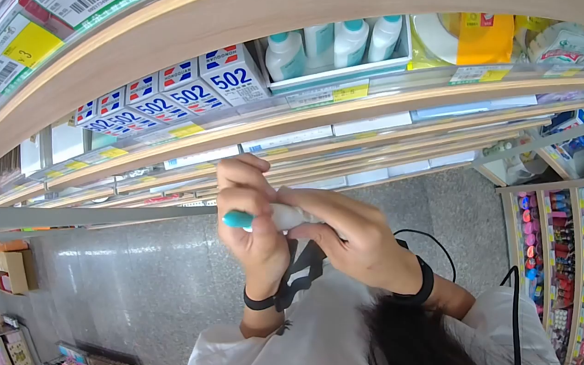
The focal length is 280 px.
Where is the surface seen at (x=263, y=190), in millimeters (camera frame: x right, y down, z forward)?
(-22, 6, 213)

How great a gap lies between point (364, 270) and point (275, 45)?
0.674 ft

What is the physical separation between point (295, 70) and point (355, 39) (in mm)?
70

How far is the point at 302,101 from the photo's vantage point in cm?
26.7

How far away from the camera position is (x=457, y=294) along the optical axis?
0.287 metres

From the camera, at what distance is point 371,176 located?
121.6 centimetres

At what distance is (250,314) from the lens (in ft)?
1.028

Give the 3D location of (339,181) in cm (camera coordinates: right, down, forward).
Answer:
(20.3, -0.3, 120.7)

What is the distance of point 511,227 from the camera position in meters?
1.152

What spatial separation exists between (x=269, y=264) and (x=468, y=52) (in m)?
0.293

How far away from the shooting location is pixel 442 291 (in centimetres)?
28.1

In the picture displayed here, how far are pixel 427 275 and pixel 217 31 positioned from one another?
0.294 meters

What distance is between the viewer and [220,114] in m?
0.276

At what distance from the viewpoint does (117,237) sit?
60.70 inches

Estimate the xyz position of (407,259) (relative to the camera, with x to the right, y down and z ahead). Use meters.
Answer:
(0.116, 0.079, 0.260)

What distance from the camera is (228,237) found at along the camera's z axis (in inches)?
8.54
